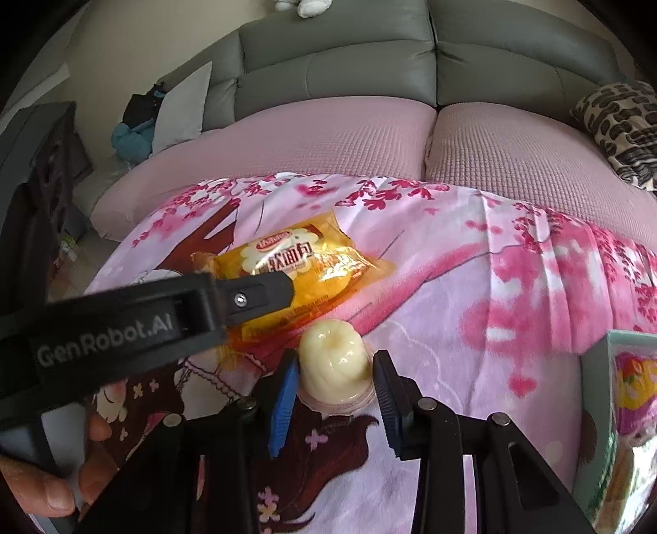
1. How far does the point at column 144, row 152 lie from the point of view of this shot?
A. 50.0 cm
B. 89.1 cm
B.
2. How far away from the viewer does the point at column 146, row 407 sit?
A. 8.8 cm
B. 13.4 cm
B.
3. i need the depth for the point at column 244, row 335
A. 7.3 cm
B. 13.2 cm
B.
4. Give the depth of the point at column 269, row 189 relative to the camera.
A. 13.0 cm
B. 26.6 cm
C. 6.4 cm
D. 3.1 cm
B.
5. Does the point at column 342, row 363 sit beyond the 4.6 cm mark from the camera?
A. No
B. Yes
B.
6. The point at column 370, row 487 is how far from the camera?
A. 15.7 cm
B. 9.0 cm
B.
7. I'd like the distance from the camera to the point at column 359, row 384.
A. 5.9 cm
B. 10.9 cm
B.
